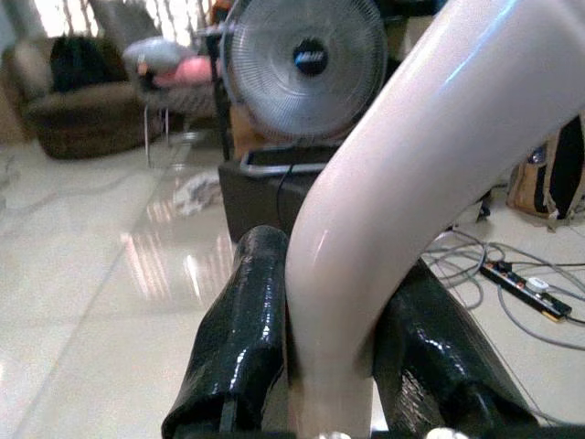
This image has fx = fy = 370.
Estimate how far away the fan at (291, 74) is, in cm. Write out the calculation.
Real size: about 42.0 cm
Opposite edges: (223, 74), (384, 74)
Size in the image = 384 - 223 = 161 px
Depth = focal length * real size / size in the image = 370 * 42.0 / 161 = 96.5 cm
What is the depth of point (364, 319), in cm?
6.6
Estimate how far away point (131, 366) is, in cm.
85.6
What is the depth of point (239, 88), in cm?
93.1
